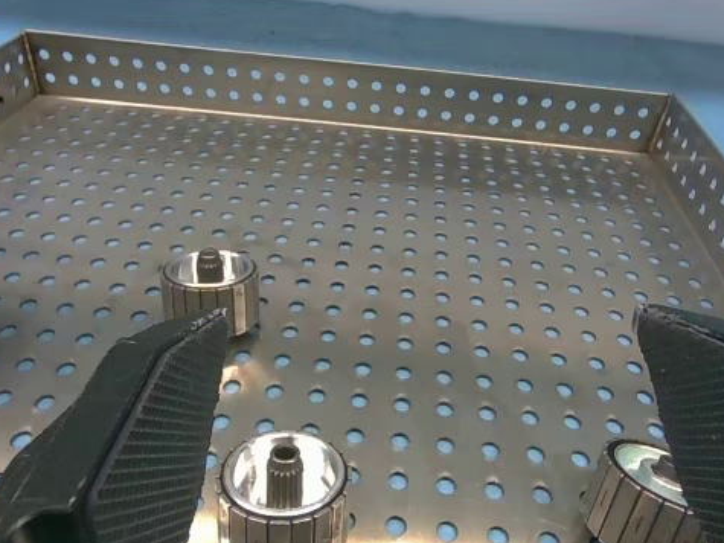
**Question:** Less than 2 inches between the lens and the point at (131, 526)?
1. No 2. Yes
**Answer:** 1. No

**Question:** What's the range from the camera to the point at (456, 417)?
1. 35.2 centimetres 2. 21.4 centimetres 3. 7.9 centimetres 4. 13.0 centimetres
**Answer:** 2. 21.4 centimetres

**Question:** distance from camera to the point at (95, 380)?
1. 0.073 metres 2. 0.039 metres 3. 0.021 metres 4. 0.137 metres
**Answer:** 1. 0.073 metres

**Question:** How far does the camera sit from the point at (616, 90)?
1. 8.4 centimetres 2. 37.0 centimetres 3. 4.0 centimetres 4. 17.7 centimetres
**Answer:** 2. 37.0 centimetres

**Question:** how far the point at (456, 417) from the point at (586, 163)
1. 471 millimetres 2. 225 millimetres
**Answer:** 2. 225 millimetres

